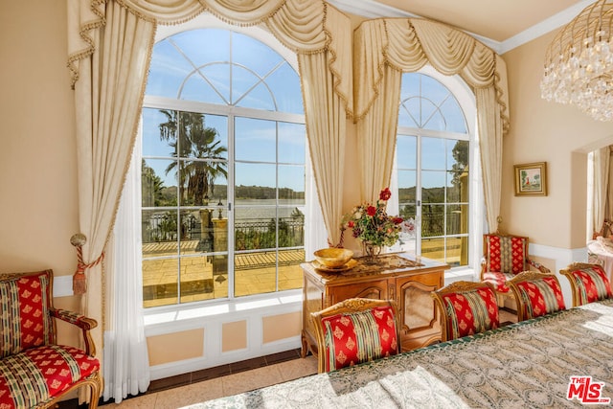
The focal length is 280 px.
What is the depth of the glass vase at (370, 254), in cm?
270.7
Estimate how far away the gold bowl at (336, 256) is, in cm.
244.5
